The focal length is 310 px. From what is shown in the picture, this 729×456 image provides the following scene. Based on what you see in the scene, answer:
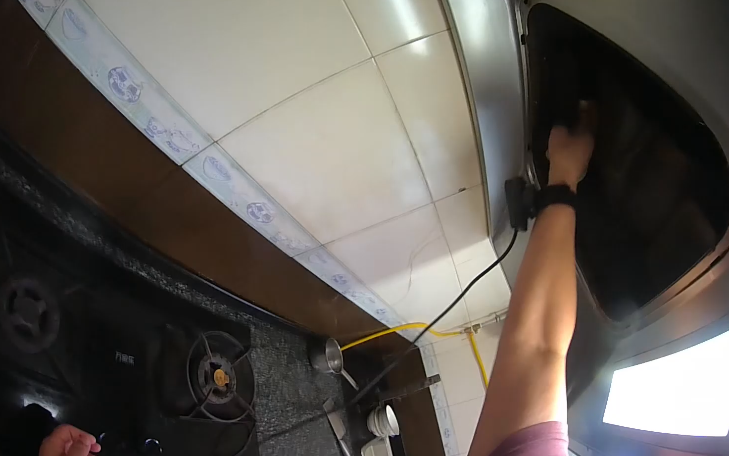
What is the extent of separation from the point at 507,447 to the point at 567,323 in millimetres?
155

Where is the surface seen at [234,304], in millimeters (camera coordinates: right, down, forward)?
(-388, 231, 834)

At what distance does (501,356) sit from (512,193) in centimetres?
21.0

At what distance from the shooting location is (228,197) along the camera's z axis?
48.8 centimetres

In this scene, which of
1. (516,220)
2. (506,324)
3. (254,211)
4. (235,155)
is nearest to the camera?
(506,324)

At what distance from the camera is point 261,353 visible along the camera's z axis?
0.850m

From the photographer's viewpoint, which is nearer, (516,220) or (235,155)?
(516,220)

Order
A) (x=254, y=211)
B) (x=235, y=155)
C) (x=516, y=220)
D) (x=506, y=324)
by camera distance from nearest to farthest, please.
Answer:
(x=506, y=324) < (x=516, y=220) < (x=235, y=155) < (x=254, y=211)

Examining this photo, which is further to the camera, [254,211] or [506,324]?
[254,211]

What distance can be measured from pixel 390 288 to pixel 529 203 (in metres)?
0.601

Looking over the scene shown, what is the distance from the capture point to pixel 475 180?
571mm

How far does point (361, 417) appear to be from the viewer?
128.4cm

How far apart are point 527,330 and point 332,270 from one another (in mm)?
528

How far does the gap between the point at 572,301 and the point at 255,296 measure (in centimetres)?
84.3

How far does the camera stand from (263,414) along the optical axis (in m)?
0.724

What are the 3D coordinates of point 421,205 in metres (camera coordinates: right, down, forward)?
(0.115, -0.045, 0.607)

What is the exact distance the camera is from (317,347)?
1129 mm

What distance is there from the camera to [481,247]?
79.6 centimetres

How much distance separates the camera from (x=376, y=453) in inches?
55.15

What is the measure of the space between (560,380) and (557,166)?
26.1cm

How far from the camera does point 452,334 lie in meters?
1.478

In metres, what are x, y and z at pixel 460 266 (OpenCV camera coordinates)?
(0.282, 0.111, 0.862)

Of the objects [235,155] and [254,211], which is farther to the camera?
[254,211]
